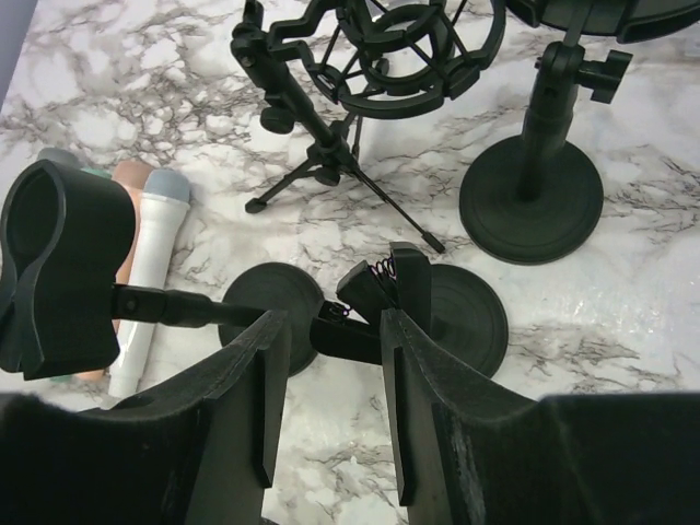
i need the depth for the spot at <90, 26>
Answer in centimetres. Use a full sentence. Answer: The spot at <90, 26> sits 57.8cm from the camera.
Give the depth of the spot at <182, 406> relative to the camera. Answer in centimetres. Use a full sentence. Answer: The camera depth at the spot at <182, 406> is 6.8cm.
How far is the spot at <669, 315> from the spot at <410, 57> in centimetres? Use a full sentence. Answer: The spot at <669, 315> and the spot at <410, 57> sit about 31.3cm from each other.
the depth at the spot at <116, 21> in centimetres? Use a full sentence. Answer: The distance between the lens and the spot at <116, 21> is 56.3cm.
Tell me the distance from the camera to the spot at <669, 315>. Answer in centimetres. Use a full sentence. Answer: The camera is separated from the spot at <669, 315> by 31.0cm.
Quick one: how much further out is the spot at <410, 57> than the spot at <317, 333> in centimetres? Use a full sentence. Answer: Compared with the spot at <317, 333>, the spot at <410, 57> is farther from the lens by 25.4cm.
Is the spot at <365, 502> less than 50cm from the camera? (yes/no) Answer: Yes
